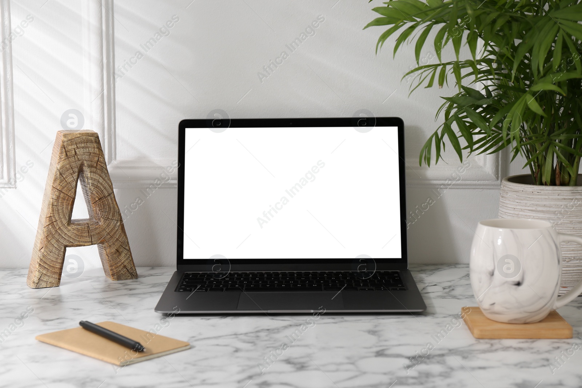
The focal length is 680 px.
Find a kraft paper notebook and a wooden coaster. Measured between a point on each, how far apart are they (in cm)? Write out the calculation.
Kraft paper notebook: pixel (113, 348), depth ≈ 68.6 cm
Wooden coaster: pixel (515, 329), depth ≈ 71.2 cm
Gap across the image ≈ 41.3 cm
Depth gap = 71.2 − 68.6 = 2.6 cm
Total distance = √(gap across the image² + depth gap²) = √(41.3² + 2.6²) = 41.4 cm
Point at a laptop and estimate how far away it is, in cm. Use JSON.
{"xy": [290, 217], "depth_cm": 92.8}
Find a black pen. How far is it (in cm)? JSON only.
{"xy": [112, 335], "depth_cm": 69.9}
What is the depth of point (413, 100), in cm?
97.1
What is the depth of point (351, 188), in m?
0.93
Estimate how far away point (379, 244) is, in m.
0.92
